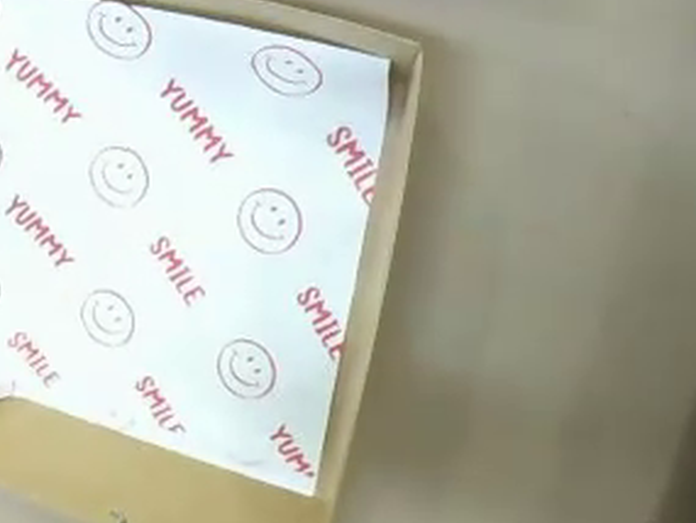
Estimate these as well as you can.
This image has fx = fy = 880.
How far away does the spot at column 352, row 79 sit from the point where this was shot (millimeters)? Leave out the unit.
215

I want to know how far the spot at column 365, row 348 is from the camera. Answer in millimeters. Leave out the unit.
234

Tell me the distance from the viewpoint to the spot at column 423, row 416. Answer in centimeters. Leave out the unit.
23.6

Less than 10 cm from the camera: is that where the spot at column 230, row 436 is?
No

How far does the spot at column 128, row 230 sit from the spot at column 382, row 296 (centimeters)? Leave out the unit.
7.6

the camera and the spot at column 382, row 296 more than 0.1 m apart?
Yes

